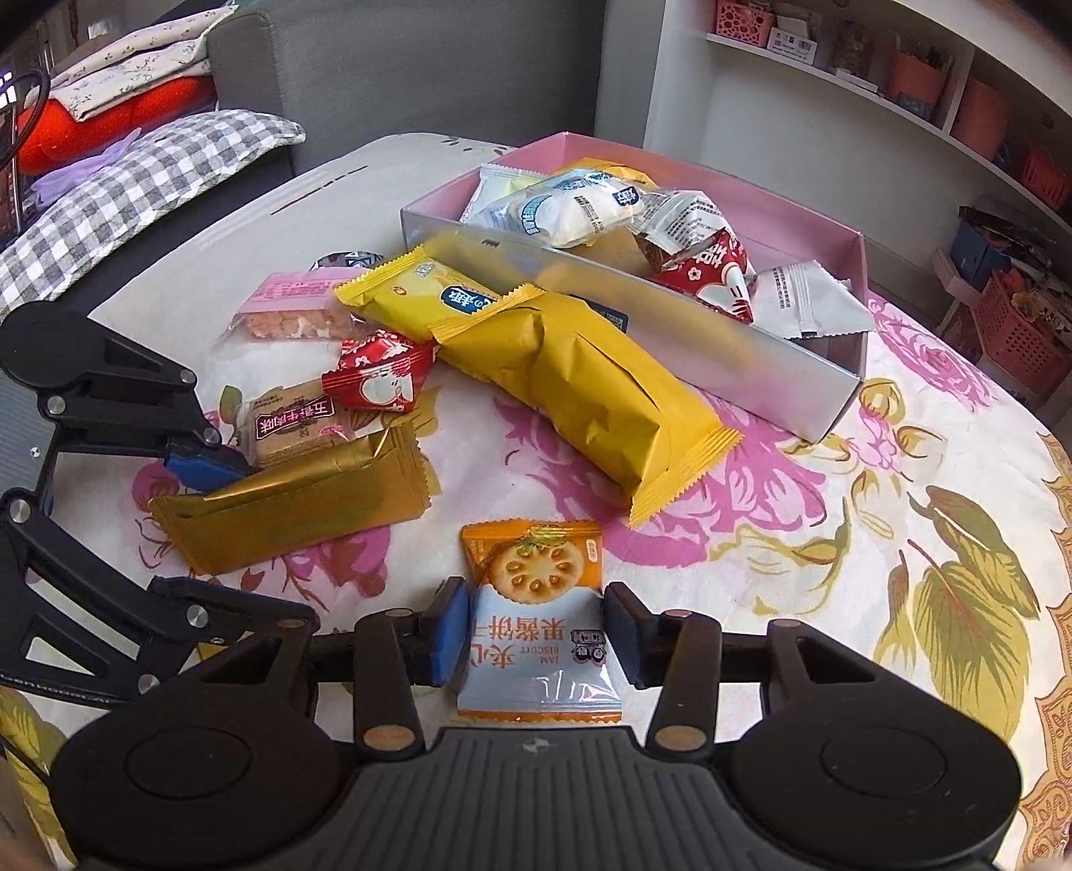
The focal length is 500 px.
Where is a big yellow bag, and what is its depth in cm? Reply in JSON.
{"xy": [537, 343], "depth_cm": 18.1}
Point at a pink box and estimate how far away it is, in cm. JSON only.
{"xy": [798, 385], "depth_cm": 19.7}
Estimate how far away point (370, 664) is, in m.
0.077
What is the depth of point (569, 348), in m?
0.175
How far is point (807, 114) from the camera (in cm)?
75.2
